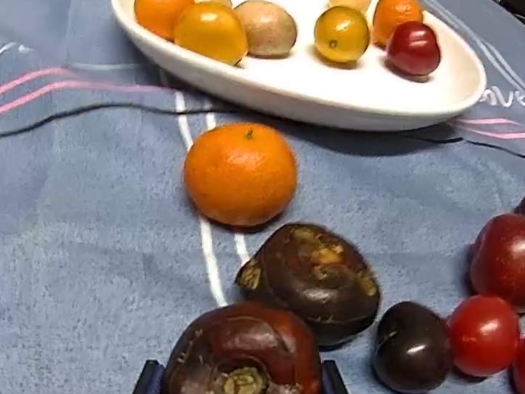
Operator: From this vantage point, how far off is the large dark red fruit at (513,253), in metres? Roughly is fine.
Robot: 0.15m.
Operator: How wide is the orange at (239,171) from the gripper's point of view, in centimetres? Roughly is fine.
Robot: 4cm.
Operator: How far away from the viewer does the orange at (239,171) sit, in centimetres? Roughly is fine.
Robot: 16cm.
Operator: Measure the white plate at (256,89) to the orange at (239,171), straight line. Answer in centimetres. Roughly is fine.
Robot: 5cm.
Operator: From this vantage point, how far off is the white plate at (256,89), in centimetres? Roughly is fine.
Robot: 19cm.
